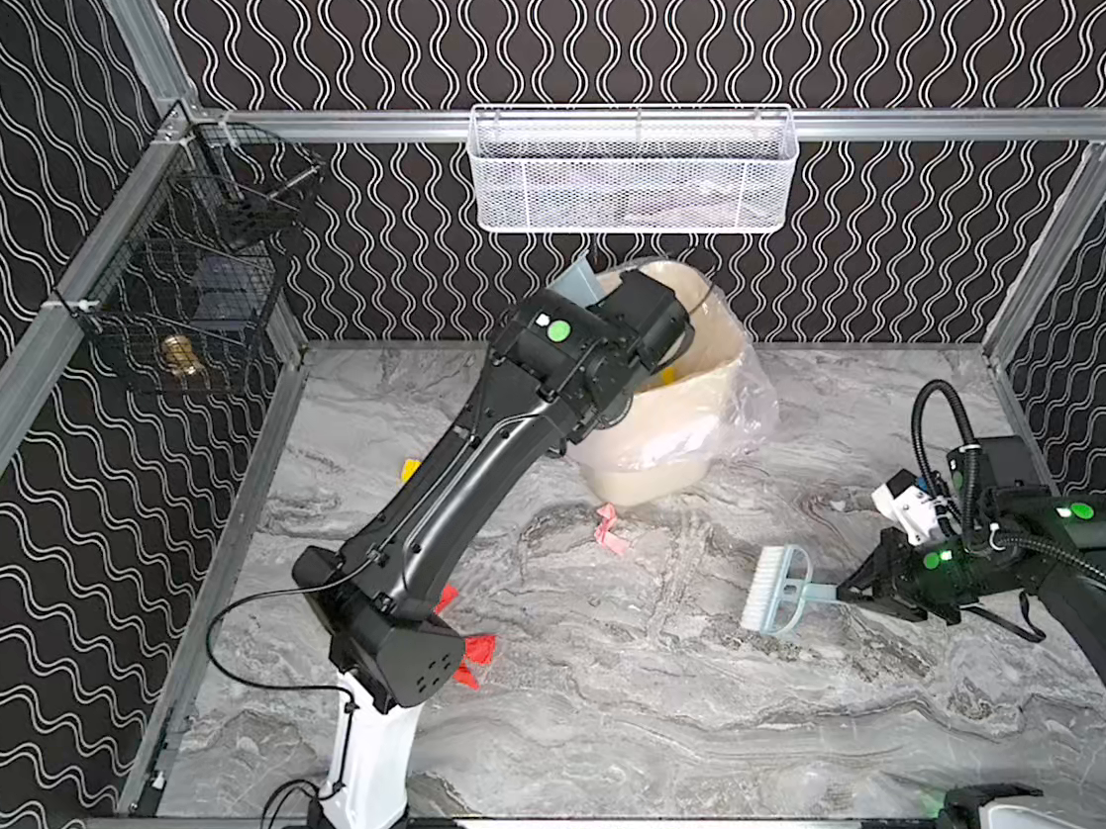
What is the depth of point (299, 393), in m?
1.177
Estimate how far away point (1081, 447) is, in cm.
105.0
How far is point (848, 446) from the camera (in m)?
1.106
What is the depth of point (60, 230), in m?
0.732
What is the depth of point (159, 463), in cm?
90.8
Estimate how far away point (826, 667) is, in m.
0.896
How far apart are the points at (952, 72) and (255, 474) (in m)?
1.114
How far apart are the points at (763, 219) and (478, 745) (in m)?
0.715
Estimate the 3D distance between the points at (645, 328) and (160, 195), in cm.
63.4
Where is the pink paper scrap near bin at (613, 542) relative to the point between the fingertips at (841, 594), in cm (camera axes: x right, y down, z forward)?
-23.6, -2.0, 21.4
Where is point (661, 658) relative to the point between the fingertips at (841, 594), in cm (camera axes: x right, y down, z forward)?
-17.7, 10.8, 13.1
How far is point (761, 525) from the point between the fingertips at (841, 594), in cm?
25.3
